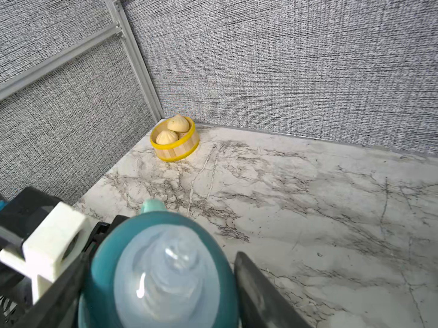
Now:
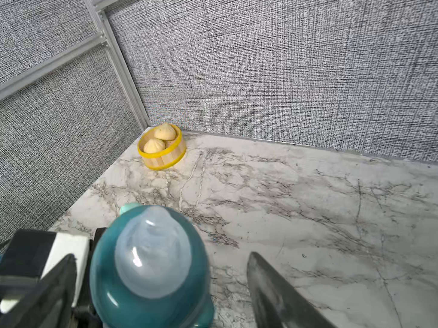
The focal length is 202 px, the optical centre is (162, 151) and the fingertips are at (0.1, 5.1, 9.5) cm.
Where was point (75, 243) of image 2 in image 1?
[73, 216]
